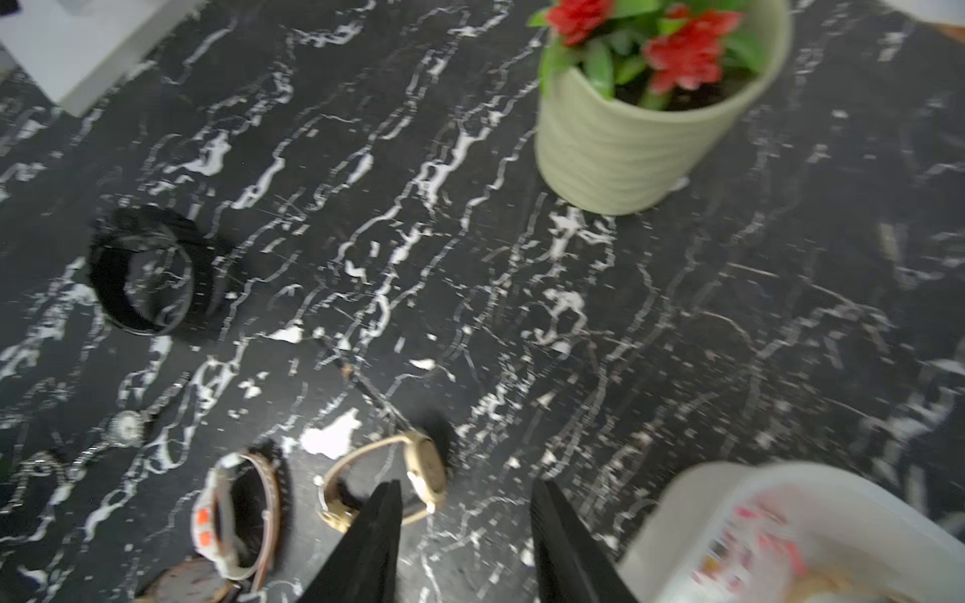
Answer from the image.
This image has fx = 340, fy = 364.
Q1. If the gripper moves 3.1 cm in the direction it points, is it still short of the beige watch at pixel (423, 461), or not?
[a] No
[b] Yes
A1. [b]

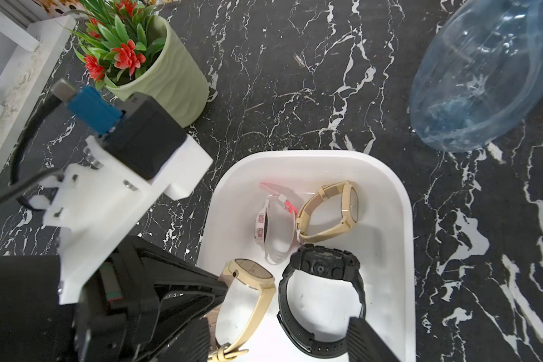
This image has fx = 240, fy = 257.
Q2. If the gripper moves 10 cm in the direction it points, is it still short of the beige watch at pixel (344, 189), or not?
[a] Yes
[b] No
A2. [a]

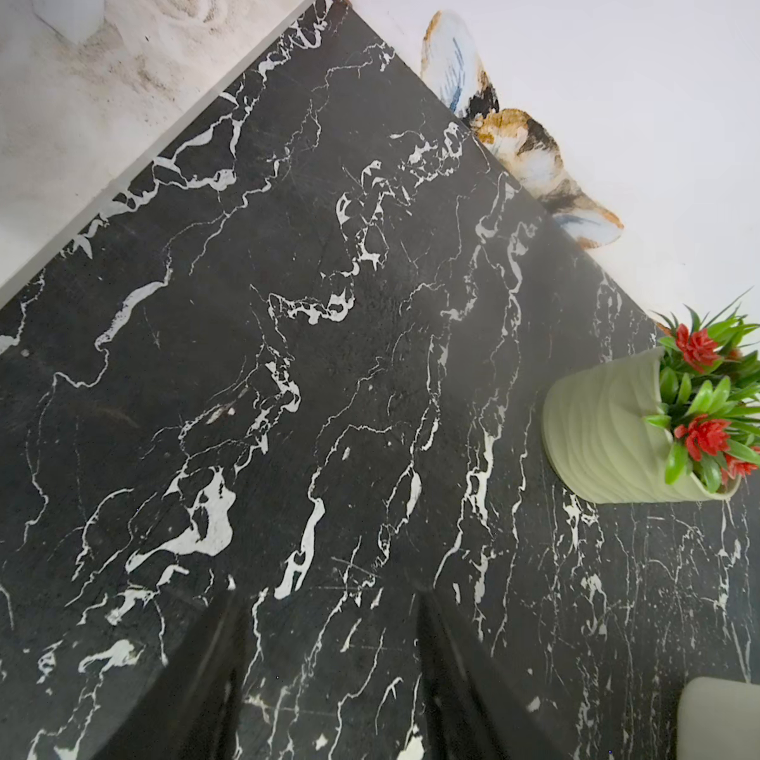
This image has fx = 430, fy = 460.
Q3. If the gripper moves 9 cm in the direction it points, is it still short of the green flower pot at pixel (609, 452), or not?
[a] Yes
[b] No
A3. [a]

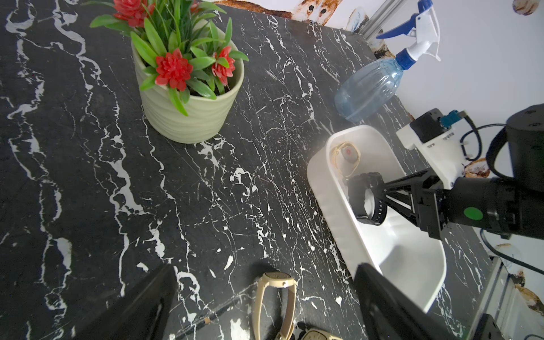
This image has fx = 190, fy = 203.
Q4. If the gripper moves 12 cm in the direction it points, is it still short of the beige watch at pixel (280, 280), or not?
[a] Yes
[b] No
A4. [b]

